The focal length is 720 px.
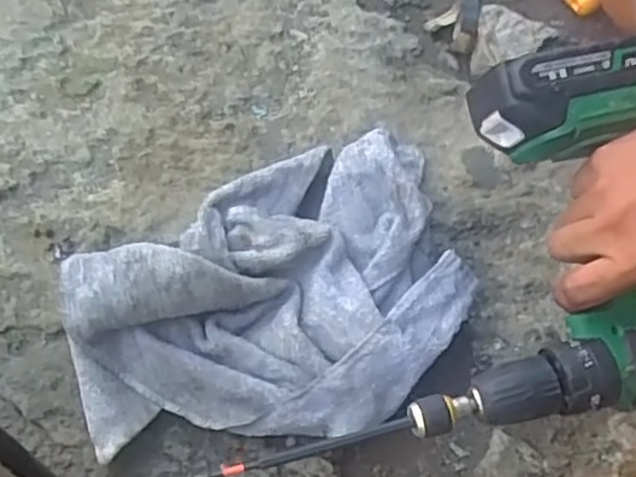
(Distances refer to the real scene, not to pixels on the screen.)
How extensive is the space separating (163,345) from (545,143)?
0.318 m

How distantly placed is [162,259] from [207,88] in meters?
0.252

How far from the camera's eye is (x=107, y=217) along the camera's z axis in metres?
0.643

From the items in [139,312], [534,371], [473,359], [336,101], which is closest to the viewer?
[534,371]

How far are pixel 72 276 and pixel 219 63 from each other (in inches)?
12.10

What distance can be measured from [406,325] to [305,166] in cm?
16.6

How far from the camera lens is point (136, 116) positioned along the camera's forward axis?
70.8 cm

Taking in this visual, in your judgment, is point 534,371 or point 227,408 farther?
point 227,408

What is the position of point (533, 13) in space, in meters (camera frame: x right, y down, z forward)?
(0.242, -0.252, 0.824)

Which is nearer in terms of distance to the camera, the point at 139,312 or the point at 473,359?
the point at 139,312

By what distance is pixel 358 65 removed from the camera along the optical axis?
74.4 cm

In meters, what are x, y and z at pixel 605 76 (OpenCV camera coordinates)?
(0.171, -0.096, 0.434)

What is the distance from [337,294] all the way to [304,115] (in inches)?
8.88

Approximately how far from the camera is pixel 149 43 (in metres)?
0.755

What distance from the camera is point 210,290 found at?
54.4cm

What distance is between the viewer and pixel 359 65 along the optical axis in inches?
29.29

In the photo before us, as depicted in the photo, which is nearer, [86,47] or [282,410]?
[282,410]

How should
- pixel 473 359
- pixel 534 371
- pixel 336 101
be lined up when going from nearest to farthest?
pixel 534 371 < pixel 473 359 < pixel 336 101

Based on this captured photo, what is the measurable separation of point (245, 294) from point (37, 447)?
0.676 ft

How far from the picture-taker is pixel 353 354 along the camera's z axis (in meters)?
0.541

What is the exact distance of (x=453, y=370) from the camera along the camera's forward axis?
0.624m

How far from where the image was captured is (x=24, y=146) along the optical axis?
2.234ft

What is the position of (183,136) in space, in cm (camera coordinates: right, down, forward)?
(-12.9, -9.7, 69.6)
